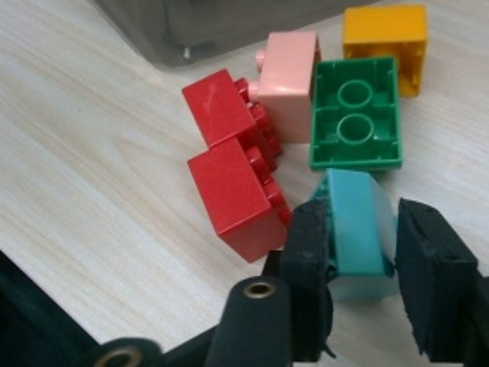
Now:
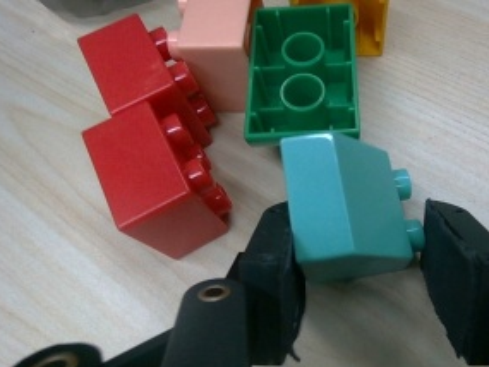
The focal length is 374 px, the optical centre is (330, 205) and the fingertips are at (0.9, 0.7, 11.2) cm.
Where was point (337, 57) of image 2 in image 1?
[381, 98]
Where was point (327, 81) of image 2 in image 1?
[374, 119]
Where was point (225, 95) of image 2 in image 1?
[293, 131]
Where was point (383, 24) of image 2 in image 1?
[420, 71]
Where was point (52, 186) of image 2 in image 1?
[150, 202]
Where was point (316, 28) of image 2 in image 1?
[365, 76]
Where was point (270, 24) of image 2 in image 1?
[328, 74]
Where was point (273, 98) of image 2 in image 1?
[329, 132]
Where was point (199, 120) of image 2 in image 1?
[270, 151]
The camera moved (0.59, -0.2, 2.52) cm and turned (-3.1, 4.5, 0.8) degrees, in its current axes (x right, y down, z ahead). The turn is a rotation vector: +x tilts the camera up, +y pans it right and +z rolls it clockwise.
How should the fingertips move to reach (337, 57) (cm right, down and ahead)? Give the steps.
In image 1: (381, 98)
Lens distortion: small
Corrected for the turn = (381, 98) rotated by (3.1, -4.5, -0.8) degrees = (350, 76)
Shift in y = 76 - 57 = 19 px
Pixels from centre = 76 - 205 = -129 px
Depth = (focal length · move down - pixels from centre · move ahead) / shift = (374 · (-0.2) - (-129) · 2.52) / 19 = (-74.8 - (-325.08)) / 19 = 250.28 / 19 = 13.2 cm
Right of the camera = (x - centre x) · depth / focal length = (337 - 330) · 13.2 / 374 = 0.2 cm
Down from the camera = (y - centre y) · depth / focal length = (57 - 205) · 13.2 / 374 = -5.2 cm
Offset = (right, down, depth) - fingertips = (0.2, -5.2, 13.2) - (0.9, 0.7, 11.2) = (-0.7, -5.9, 2.0) cm
Is that point where the fingertips would close? no
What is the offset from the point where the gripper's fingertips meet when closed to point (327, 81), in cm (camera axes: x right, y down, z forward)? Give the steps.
In image 1: (374, 119)
Lens distortion: small
Corrected for the turn = (374, 119) rotated by (3.1, -4.5, -0.8) degrees = (343, 98)
Shift in y = 98 - 81 = 17 px
Pixels from centre = 98 - 205 = -107 px
Depth = (focal length · move down - pixels from centre · move ahead) / shift = (374 · (-0.2) - (-107) · 2.52) / 17 = (-74.8 - (-269.64)) / 17 = 194.84 / 17 = 11.5 cm
Right of the camera = (x - centre x) · depth / focal length = (327 - 330) · 11.5 / 374 = -0.1 cm
Down from the camera = (y - centre y) · depth / focal length = (81 - 205) · 11.5 / 374 = -3.8 cm
Offset = (right, down, depth) - fingertips = (-0.1, -3.8, 11.5) - (0.9, 0.7, 11.2) = (-1.0, -4.5, 0.3) cm
Is that point where the fingertips would close? no
